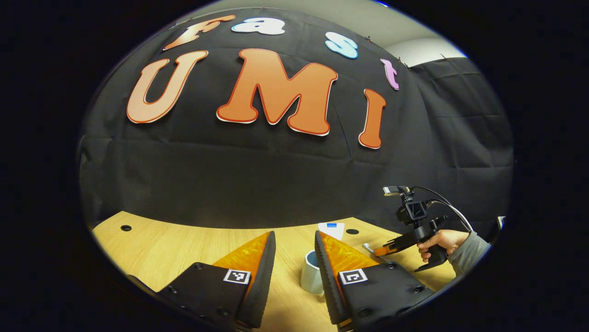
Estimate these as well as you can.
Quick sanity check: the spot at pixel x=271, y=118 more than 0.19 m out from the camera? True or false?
True

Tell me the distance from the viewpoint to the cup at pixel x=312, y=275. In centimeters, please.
19.9 cm

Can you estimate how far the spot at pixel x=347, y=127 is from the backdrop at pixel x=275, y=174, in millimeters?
341 mm

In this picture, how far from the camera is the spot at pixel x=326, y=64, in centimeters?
43.1 cm

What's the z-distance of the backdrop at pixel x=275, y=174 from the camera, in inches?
18.2 in

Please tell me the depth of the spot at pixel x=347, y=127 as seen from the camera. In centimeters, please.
52.7 cm

